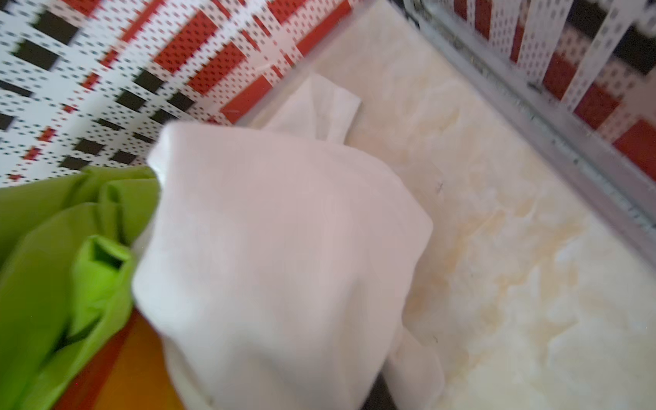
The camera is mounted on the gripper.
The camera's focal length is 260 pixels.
- Which is the far one, the surface at [450, 185] or the surface at [346, 100]?
= surface at [346, 100]
- Which is the far one, the surface at [291, 43] or the surface at [596, 120]?
= surface at [291, 43]
- Which is the far one, the surface at [424, 83] or the surface at [445, 240]?
= surface at [424, 83]
- Could you estimate how far the surface at [383, 137] is from the camera (centimeters)? Number only.
= 19.8
- Roughly how far is the surface at [383, 137] from the surface at [291, 43] in the actual scene (centimeters)? Number only.
= 15.4
